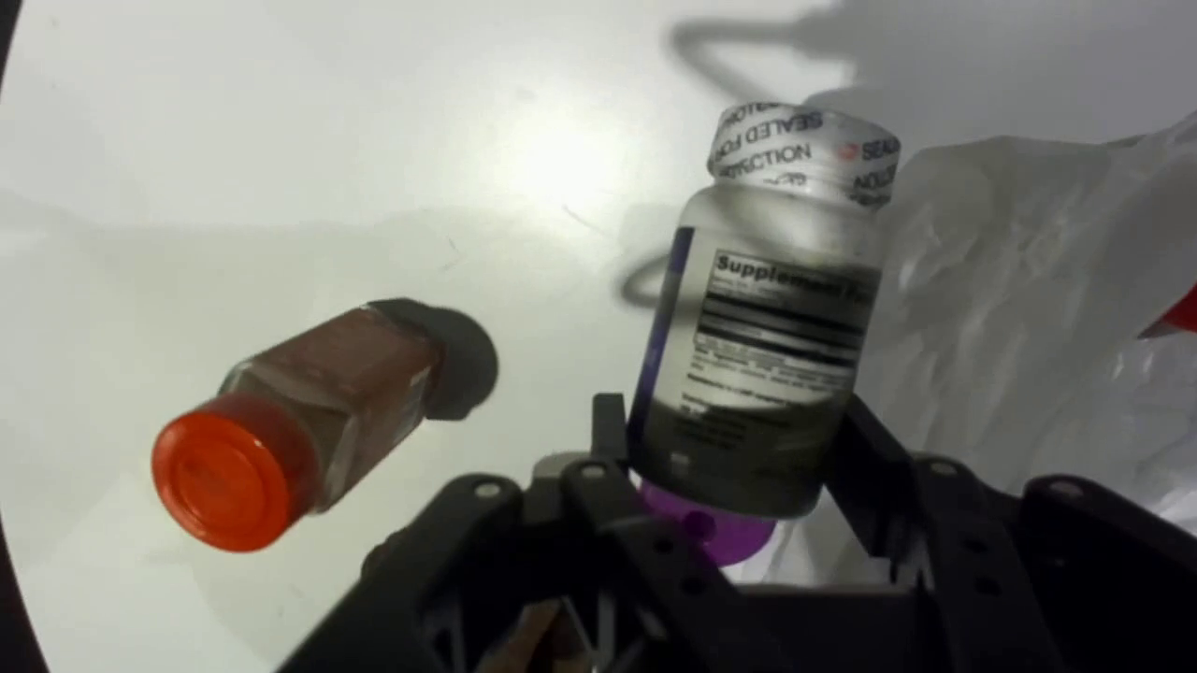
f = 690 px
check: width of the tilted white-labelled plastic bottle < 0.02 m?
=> no
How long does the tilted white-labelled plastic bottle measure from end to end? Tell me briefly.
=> Roughly 0.084 m at its longest.
